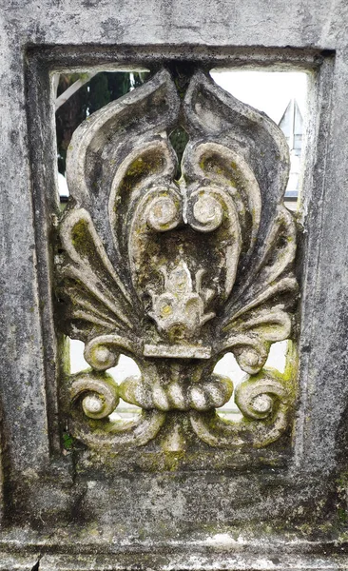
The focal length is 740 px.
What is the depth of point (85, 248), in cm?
115.8
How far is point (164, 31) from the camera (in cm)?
110.4
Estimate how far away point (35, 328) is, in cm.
115.8
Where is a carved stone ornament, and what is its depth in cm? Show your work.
Location: (176, 266)
Endpoints: (164, 69), (179, 446)
Size in the image = sqrt((179 - 164)^2 + (446 - 69)^2) = 377 px
Actual size: about 59.0 cm
Depth = focal length * actual size / size in the image = 740 * 59.0 / 377 = 115.8 cm
